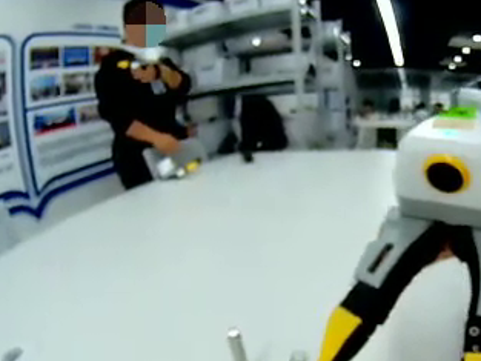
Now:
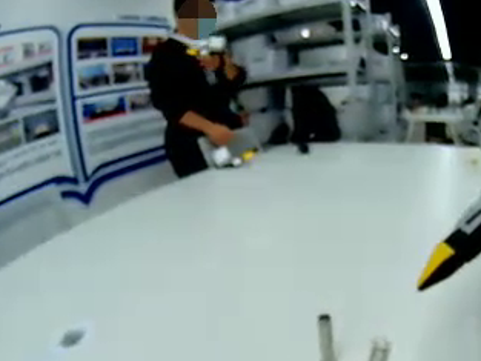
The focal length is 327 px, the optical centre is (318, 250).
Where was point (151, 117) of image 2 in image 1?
[100, 129]
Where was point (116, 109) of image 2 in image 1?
[66, 121]
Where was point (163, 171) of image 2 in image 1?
[112, 183]
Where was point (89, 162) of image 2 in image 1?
[40, 175]
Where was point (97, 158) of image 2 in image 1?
[48, 172]
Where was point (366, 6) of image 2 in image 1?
[316, 14]
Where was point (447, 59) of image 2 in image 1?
[400, 65]
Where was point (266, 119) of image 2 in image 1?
[215, 128]
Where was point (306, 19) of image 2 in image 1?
[257, 27]
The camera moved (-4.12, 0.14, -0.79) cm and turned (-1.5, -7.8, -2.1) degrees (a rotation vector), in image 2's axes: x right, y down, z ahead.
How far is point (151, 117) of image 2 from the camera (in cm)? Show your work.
In image 1: (100, 129)
Lens distortion: too large to triangulate
Depth by eye ~ 213.5 cm
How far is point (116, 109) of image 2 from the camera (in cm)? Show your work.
In image 1: (66, 121)
Lens distortion: too large to triangulate
Depth by eye ~ 182.8 cm
